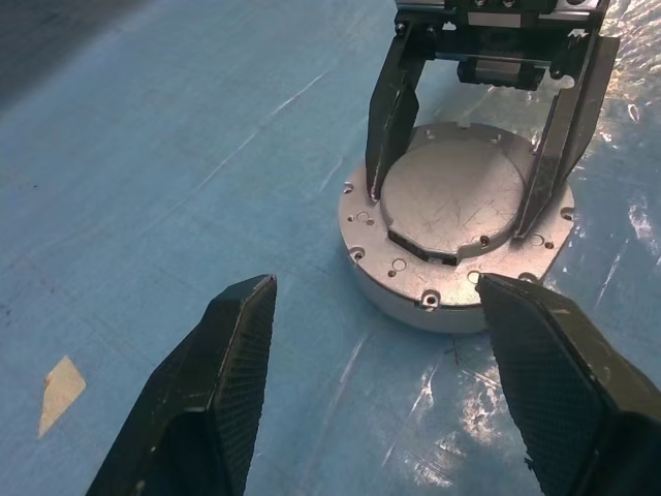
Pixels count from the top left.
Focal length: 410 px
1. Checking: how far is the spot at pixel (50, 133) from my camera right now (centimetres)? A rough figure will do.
32 cm
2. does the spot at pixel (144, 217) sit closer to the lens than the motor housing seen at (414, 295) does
nope
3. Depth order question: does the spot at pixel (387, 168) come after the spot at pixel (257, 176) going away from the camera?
nope
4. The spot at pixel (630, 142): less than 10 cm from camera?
nope
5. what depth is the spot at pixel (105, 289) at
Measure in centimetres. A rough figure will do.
23 cm
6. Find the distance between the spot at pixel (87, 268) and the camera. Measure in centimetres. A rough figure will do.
24 cm
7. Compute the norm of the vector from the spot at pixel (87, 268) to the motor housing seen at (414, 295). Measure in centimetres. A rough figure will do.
20 cm
